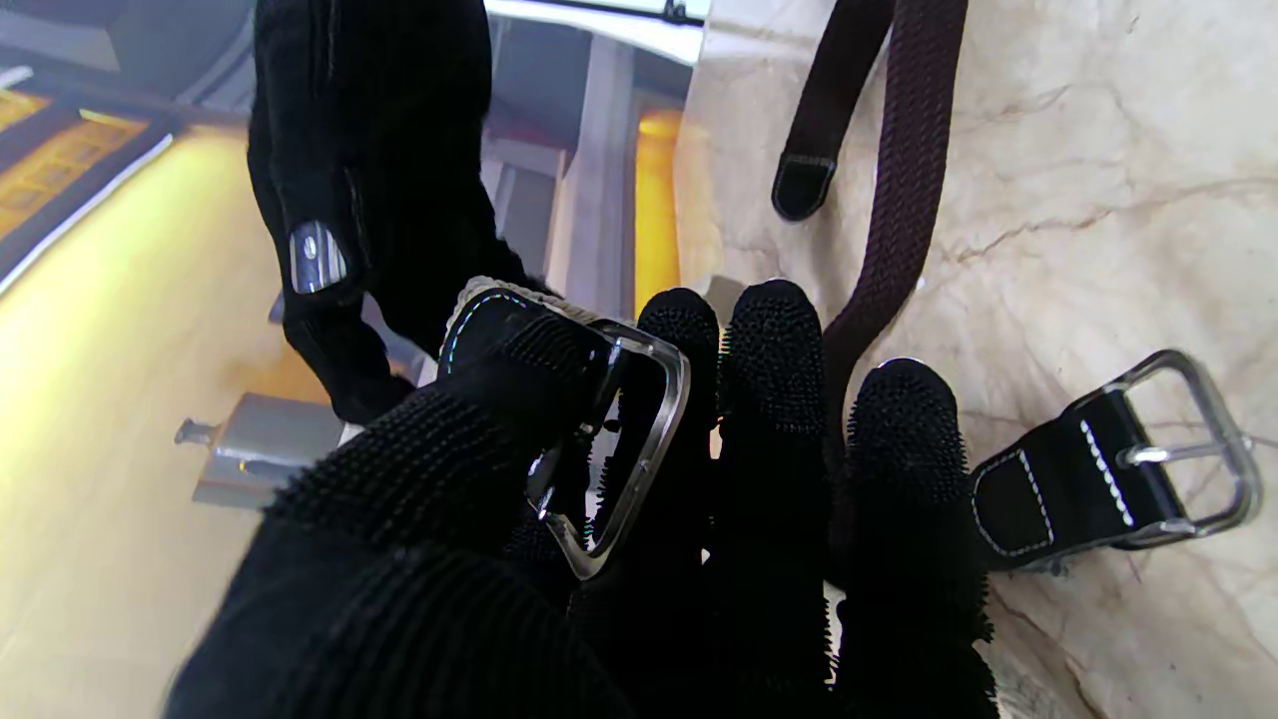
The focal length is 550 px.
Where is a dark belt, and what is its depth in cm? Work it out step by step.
Pixel: (1071, 492)
Endpoints: (1092, 391), (1128, 548)
Size in the image = sqrt((1128 - 1092)**2 + (548 - 391)**2) = 161 px
Actual size ~ 4.0 cm
Distance = focal length * actual size / size in the image = 550 * 4.0 / 161 = 13.7 cm
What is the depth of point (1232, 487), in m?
0.12
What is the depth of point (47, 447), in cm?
40.2
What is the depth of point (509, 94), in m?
0.82
